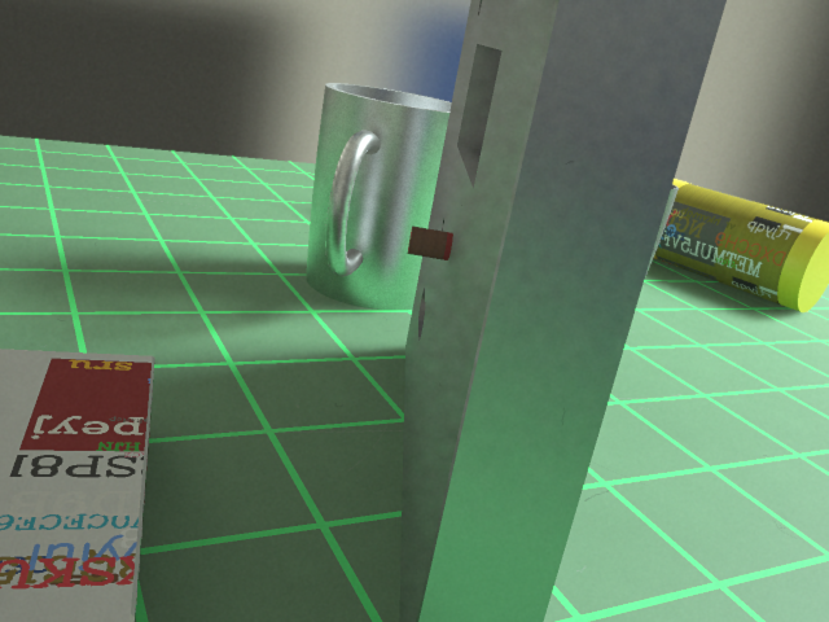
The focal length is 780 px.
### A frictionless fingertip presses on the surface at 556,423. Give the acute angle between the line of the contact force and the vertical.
90°

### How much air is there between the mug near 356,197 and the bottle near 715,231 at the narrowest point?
23 centimeters

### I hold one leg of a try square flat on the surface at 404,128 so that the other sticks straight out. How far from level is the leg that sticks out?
0°

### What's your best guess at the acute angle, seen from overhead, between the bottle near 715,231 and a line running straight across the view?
46°

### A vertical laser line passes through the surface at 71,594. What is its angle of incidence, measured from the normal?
0°

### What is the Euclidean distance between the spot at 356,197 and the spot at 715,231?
32 centimeters

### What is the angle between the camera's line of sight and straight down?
70°

